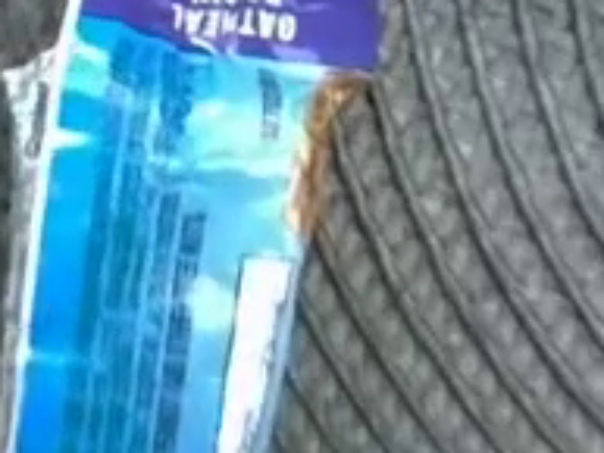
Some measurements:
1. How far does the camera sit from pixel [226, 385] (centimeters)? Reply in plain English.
About 10 centimeters from the camera.
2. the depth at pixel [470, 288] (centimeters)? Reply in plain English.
Estimated at 12 centimeters.
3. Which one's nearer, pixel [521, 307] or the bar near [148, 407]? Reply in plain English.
The bar near [148, 407].
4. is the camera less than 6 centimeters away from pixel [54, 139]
no
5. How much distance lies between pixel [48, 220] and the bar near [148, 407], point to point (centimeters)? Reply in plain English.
Estimated: 2 centimeters.
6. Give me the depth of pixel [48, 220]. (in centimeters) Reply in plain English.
Maybe 9 centimeters.
